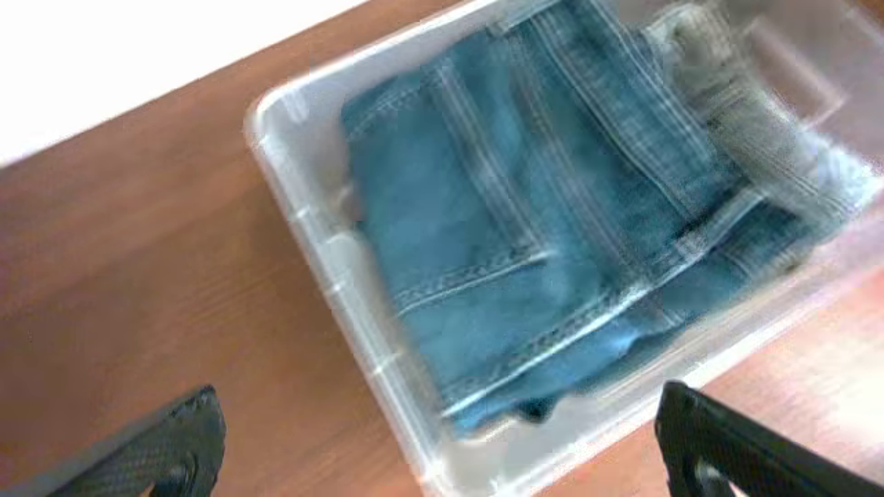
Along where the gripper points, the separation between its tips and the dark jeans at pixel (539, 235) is 16.6 centimeters.
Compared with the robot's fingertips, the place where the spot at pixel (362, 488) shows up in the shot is lower.
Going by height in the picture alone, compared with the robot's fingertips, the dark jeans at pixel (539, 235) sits higher.
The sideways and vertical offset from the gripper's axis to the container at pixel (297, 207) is 8.7 centimeters left and 2.3 centimeters down.
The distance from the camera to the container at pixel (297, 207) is 26.7 centimeters.
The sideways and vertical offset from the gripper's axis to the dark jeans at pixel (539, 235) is 5.5 centimeters right and 3.5 centimeters down.
